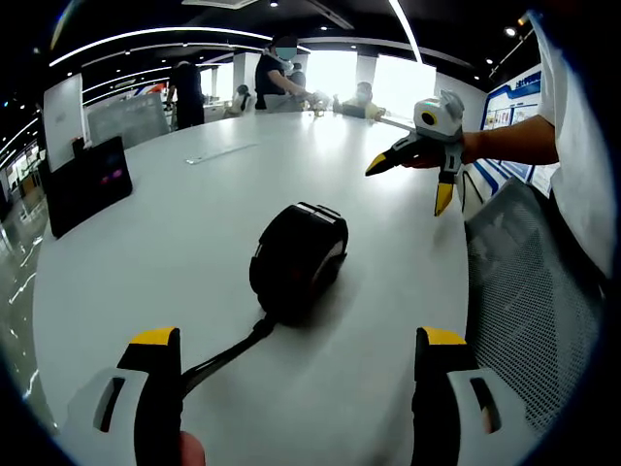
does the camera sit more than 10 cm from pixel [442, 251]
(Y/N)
Y

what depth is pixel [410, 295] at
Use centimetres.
20.3 cm

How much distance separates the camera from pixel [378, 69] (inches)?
135.2 in

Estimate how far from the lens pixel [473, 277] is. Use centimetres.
23.2 cm

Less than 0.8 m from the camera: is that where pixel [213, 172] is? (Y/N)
Y

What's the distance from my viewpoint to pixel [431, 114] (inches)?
8.6 in

